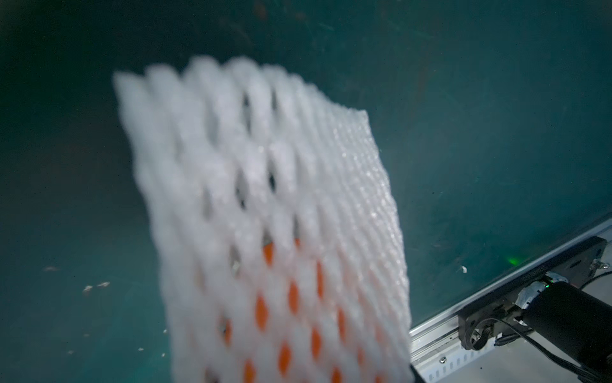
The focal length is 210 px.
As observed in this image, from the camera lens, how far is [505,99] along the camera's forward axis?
0.523ft

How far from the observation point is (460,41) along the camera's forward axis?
0.14 metres

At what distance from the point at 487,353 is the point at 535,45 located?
1.211 feet

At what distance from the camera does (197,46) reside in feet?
0.34

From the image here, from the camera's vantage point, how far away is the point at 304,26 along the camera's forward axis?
0.11 m

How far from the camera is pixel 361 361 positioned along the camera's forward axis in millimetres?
82

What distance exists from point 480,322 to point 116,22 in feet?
1.34

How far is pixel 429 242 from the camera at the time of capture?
199 mm

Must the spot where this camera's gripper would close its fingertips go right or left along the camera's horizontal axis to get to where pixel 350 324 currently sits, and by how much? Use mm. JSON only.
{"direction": "right", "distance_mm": 18}

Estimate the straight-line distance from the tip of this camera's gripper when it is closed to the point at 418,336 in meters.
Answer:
0.23

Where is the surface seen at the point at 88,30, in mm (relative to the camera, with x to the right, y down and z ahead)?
(-93, -71, 93)

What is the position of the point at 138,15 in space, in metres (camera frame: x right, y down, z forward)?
(-0.073, -0.078, 0.095)

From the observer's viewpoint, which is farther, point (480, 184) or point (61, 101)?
point (480, 184)

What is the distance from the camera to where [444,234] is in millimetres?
200

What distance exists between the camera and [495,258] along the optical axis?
23.6 cm

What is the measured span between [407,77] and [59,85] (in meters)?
0.18

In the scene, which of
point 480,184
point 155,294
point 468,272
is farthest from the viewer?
point 468,272

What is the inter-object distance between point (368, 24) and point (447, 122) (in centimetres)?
8.6

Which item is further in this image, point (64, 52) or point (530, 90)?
point (530, 90)

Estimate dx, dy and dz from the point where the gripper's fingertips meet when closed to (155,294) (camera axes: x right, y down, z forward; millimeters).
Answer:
(-104, 9, 55)

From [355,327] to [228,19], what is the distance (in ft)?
0.46

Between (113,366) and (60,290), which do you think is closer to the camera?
(60,290)

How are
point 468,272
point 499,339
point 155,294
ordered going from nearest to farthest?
1. point 155,294
2. point 468,272
3. point 499,339

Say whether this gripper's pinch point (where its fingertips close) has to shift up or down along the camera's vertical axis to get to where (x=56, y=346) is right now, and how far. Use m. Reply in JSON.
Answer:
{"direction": "down", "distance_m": 0.042}

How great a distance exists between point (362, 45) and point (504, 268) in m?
0.28

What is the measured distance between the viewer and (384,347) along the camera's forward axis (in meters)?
0.07

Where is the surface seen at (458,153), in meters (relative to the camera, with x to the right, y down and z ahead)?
(0.123, -0.037, 0.168)
